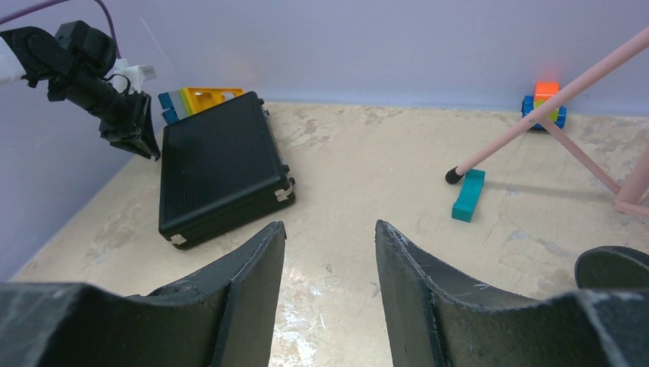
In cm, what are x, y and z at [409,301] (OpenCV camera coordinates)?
(2.1, 3.0, 8.9)

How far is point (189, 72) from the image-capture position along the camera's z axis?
33.64 inches

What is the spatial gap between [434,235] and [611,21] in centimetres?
38.1

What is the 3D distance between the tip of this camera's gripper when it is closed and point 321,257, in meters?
0.32

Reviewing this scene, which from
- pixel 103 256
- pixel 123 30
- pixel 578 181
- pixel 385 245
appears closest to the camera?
pixel 385 245

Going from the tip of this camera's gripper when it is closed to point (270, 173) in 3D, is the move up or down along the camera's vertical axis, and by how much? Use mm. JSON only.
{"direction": "up", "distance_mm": 48}

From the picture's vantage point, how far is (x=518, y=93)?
568 mm

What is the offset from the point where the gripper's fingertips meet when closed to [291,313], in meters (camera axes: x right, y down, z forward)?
(-0.048, 0.132, 0.271)

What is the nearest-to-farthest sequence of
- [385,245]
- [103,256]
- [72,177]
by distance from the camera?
[385,245]
[103,256]
[72,177]

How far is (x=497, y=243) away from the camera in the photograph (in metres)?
0.41

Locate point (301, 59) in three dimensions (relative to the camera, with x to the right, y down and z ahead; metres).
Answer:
(-0.060, -0.269, 0.691)

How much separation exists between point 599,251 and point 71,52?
0.71m

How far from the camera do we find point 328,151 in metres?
0.60

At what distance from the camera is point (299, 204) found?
53.6cm

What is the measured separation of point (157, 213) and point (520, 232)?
0.59 meters

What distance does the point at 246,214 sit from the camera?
518mm

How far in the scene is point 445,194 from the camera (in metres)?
0.48

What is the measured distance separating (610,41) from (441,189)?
12.37 inches

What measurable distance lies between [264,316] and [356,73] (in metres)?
0.63

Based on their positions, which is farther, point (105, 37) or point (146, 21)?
point (146, 21)

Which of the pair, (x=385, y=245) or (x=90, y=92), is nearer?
(x=385, y=245)

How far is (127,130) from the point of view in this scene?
22.95 inches

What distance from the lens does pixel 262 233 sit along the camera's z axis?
12.1 centimetres

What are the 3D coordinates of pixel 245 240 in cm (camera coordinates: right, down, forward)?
(-13.2, 8.1, 51.5)

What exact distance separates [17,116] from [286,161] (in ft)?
1.64

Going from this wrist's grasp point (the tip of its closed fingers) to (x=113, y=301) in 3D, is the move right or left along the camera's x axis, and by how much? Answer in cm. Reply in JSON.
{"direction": "left", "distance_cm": 2.3}

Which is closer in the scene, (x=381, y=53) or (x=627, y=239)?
(x=627, y=239)
